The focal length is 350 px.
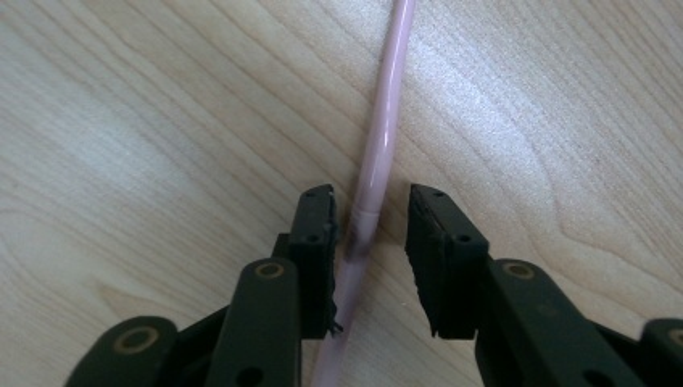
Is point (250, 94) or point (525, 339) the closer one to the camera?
point (525, 339)

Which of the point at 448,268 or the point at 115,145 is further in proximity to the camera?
the point at 115,145

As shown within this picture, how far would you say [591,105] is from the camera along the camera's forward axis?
0.10 meters

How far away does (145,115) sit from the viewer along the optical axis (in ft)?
0.36

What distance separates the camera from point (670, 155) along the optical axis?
0.11 metres

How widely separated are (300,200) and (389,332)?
2.68 inches

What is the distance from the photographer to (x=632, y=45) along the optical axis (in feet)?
0.33

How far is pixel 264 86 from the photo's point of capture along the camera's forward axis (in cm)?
10.6

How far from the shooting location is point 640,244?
114 mm

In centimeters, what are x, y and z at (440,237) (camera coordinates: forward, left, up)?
(7.3, -2.1, -0.9)

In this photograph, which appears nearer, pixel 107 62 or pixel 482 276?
pixel 482 276

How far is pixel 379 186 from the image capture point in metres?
0.11

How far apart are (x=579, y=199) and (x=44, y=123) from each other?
173 millimetres

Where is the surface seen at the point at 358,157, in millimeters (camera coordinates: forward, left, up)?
(110, -5, 11)

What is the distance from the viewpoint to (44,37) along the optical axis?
105 millimetres

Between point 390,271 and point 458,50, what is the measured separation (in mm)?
73

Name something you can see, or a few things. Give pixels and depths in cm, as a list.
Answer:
- toothbrush (385,128): 10.6 cm

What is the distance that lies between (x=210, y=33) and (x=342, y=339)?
10.8 cm
